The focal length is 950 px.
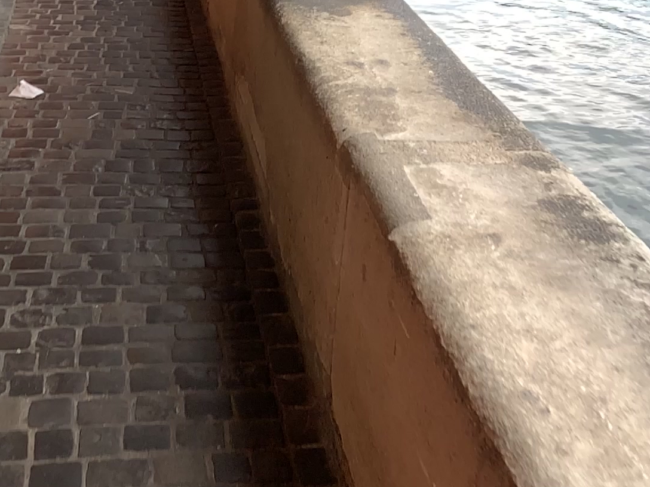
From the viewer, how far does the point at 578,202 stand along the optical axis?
1778mm

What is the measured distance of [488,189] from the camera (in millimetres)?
1763

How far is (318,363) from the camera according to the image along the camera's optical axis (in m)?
2.20

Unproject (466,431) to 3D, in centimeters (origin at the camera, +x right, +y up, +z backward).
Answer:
(18, -24, -127)

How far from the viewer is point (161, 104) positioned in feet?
12.1

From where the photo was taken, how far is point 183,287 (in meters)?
2.53

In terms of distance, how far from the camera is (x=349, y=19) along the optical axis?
2.60m

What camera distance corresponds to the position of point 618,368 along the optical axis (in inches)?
51.6

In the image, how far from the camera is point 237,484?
1.92 meters

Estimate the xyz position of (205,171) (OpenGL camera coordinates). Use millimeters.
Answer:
(-400, 242, -3189)

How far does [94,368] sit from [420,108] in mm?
947

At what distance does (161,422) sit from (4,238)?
0.92 metres

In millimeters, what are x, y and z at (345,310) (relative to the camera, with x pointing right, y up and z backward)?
(40, -134, -1952)

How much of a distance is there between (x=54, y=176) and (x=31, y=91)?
2.59ft

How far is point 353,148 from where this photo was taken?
1.91 meters

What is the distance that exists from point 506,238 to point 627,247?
20cm
